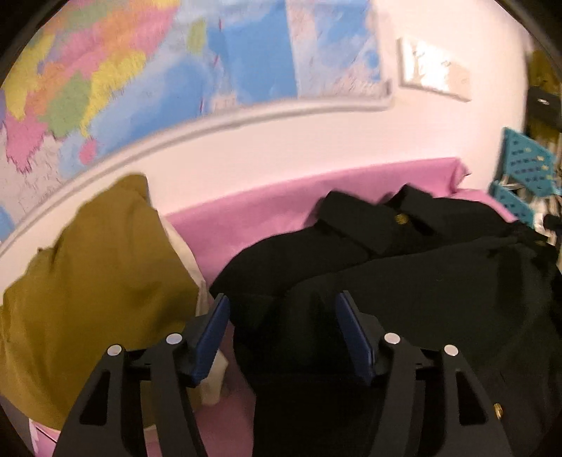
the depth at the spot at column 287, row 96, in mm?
roughly 202 millimetres
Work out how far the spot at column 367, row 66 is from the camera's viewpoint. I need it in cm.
roughly 19.4 centimetres
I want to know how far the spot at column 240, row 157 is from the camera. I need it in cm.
roughly 23.1 centimetres
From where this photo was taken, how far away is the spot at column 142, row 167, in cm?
roughly 19.7 centimetres
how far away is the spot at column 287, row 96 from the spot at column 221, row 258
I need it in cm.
roughly 20.2 centimetres
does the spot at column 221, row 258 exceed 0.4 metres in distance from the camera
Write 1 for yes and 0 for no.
0
